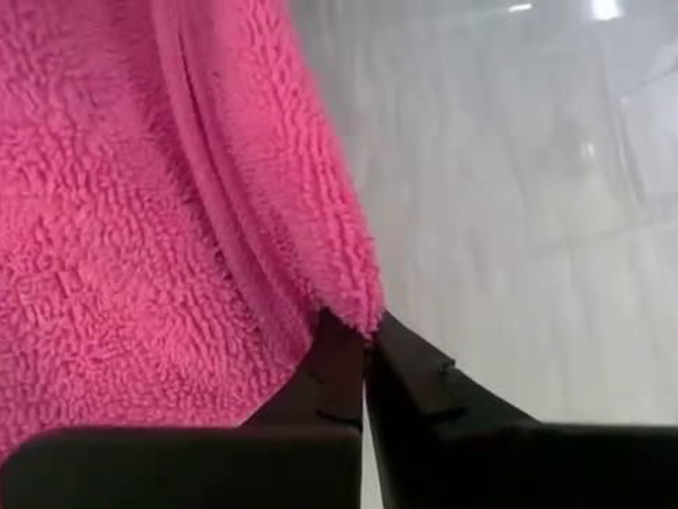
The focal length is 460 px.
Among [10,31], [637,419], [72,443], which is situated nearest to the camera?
[72,443]

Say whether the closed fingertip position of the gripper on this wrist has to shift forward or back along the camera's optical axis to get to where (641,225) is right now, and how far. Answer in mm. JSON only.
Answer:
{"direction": "forward", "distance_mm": 37}

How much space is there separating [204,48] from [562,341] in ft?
0.414

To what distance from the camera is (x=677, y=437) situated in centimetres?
3.6

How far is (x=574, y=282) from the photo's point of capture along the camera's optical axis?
0.138 meters

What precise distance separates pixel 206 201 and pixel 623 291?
126 mm

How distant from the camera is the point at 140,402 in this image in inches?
4.37

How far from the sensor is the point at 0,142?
0.343ft

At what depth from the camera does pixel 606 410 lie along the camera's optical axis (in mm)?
140

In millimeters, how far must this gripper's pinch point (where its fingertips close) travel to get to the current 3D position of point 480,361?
41

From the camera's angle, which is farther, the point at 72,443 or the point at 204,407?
the point at 204,407

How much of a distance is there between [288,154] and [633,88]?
0.383ft

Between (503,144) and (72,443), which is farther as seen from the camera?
(503,144)

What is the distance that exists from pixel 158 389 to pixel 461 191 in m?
0.096

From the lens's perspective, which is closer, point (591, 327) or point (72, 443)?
point (72, 443)

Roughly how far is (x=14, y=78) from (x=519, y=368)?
151mm

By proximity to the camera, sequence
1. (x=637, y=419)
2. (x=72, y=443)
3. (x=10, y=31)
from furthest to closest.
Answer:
(x=637, y=419) > (x=10, y=31) > (x=72, y=443)

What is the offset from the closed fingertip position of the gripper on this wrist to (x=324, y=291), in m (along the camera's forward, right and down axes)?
(-0.006, -0.008, -0.012)

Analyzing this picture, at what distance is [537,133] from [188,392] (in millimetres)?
122

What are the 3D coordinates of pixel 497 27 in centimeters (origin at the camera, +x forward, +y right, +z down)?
(13.5, 4.6, -6.6)

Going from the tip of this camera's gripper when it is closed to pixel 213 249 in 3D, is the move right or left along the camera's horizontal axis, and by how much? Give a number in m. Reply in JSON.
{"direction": "left", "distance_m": 0.036}

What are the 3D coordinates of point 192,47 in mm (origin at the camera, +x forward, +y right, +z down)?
(108, -35, -50)

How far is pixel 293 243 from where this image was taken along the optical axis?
10.7 cm

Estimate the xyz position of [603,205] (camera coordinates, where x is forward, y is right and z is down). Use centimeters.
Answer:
(14.3, 8.1, -1.5)

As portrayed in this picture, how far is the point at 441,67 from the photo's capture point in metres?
0.130

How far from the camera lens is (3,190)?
10.5 centimetres

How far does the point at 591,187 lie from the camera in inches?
5.58
